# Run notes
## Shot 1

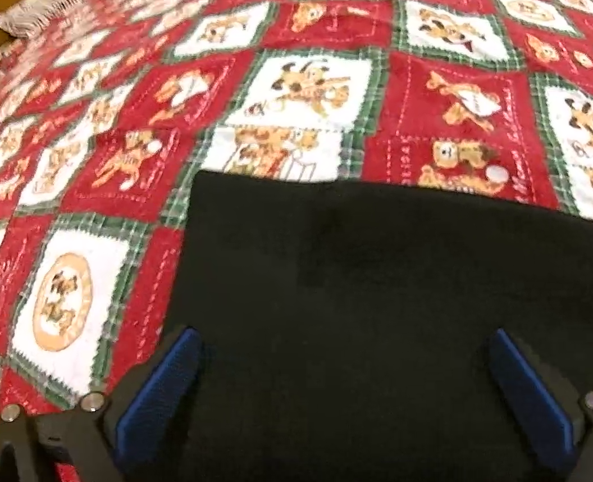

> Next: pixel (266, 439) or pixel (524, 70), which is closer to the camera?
pixel (266, 439)
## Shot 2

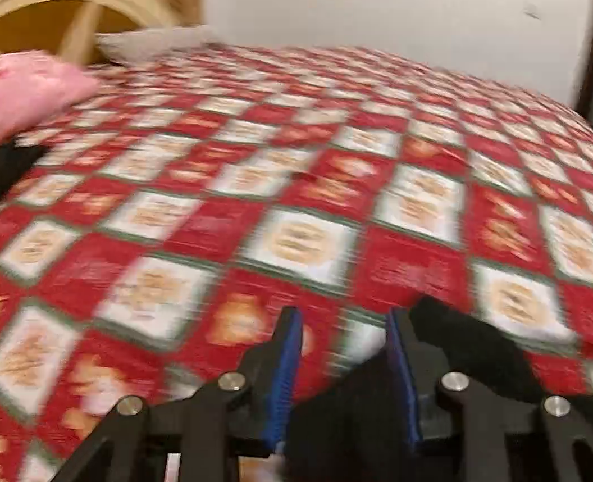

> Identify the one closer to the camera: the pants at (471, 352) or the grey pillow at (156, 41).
pants
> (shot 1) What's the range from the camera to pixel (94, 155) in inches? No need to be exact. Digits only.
8
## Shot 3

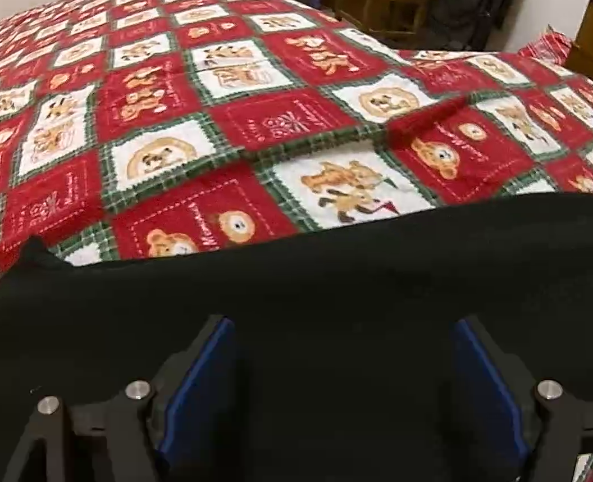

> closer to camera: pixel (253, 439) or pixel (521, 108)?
pixel (253, 439)
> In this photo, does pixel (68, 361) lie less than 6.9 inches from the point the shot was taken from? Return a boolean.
true
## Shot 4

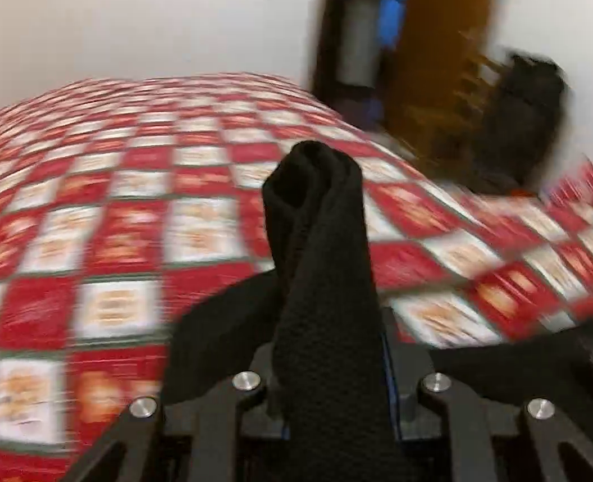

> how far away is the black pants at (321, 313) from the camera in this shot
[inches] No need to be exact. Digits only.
4
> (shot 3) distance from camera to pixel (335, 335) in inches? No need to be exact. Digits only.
6
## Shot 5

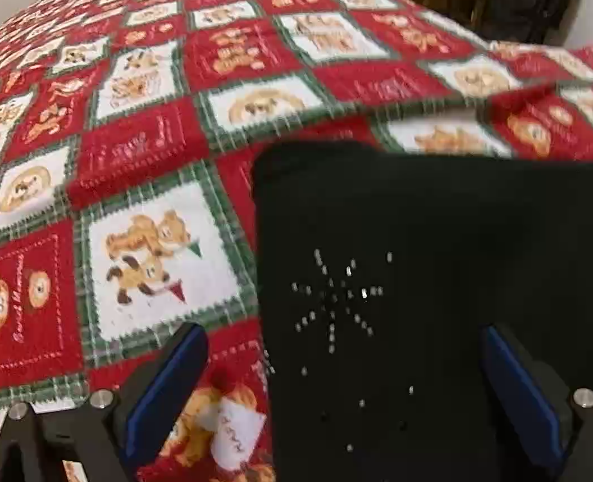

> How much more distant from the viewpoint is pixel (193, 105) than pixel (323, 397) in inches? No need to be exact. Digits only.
5
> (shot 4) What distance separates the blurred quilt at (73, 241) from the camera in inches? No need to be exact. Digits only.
14
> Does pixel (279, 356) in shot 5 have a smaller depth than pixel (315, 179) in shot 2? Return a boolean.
true
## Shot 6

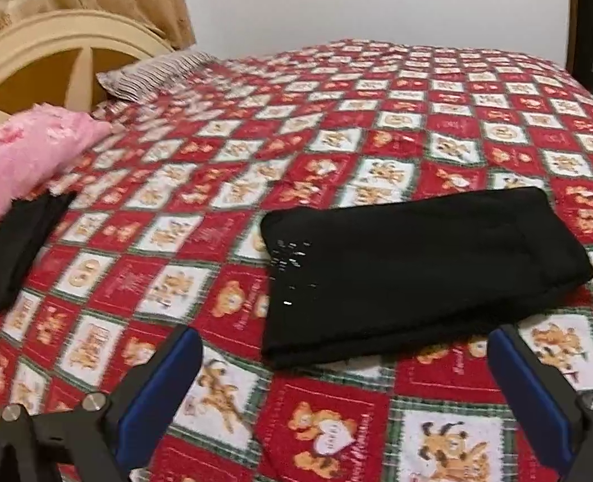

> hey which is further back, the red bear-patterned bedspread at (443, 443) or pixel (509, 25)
pixel (509, 25)
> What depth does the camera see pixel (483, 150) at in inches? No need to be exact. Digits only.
18
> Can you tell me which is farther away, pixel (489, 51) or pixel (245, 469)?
pixel (489, 51)
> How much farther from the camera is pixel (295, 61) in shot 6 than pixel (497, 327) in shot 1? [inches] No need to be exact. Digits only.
43
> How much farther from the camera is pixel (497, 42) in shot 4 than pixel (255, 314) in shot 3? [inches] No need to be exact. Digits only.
59
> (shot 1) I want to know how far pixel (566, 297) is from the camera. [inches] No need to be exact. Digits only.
4
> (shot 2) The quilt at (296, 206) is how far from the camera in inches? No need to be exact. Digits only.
13
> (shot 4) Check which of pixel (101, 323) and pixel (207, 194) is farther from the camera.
pixel (207, 194)
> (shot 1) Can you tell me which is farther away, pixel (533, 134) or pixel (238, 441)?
pixel (533, 134)
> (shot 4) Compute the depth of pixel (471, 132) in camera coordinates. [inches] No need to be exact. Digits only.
71
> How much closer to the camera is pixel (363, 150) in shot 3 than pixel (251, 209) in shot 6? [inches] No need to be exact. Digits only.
9
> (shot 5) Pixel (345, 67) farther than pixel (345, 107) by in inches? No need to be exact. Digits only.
2
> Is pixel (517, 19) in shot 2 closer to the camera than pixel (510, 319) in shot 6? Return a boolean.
false
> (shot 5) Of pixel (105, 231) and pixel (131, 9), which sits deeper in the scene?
pixel (131, 9)
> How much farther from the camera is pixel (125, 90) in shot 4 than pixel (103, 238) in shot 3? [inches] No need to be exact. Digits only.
34
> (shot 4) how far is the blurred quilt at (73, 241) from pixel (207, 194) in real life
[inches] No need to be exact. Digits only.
8
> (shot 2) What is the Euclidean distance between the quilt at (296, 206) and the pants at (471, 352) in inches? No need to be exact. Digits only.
9
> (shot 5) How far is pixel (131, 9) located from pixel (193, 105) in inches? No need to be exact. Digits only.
16
